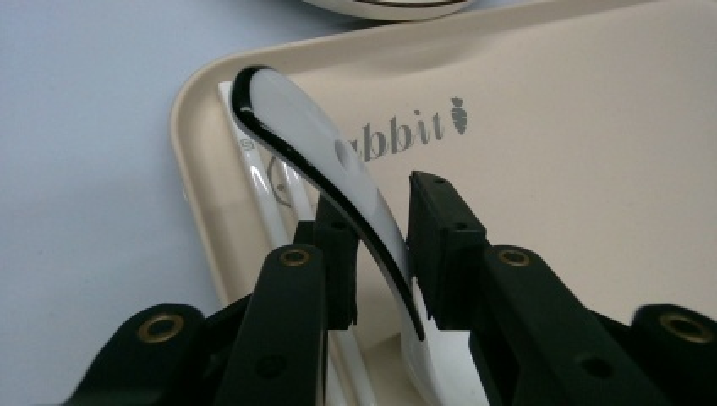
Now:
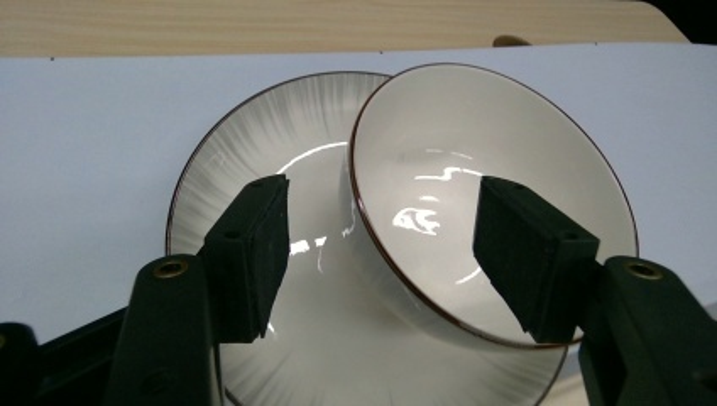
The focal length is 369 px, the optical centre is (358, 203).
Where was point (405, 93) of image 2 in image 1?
out of view
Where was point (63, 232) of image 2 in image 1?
out of view
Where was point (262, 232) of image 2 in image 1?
on the gripper
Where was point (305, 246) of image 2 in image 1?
out of view
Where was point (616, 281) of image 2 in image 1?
on the gripper
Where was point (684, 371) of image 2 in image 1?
on the gripper
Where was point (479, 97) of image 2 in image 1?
out of view
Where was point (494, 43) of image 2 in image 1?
out of view
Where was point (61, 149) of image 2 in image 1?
out of view
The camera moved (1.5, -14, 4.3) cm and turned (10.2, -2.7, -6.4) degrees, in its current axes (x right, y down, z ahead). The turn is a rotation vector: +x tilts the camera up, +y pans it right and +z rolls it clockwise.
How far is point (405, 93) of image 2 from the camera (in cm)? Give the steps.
Match in image 1: out of view, so can't triangulate
Depth by eye ≈ 15.1 cm
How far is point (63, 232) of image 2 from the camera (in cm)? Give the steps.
Match in image 1: out of view, so can't triangulate
Depth by eye ≈ 16.3 cm
